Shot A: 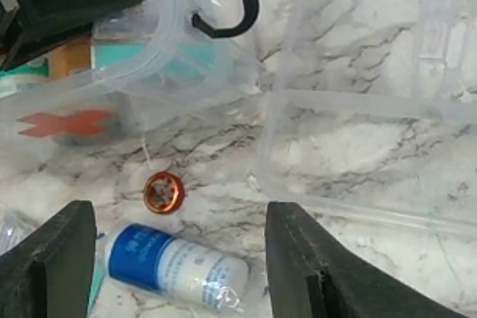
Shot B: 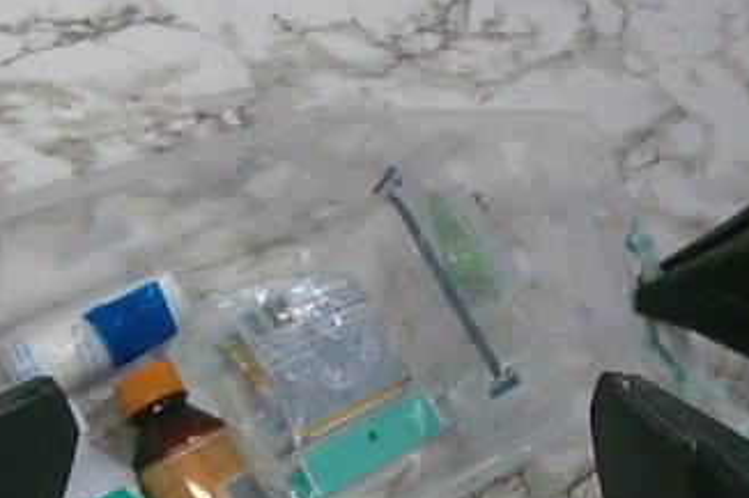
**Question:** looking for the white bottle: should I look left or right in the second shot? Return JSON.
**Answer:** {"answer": "left"}

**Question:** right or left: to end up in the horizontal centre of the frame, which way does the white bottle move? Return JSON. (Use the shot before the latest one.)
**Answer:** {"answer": "right"}

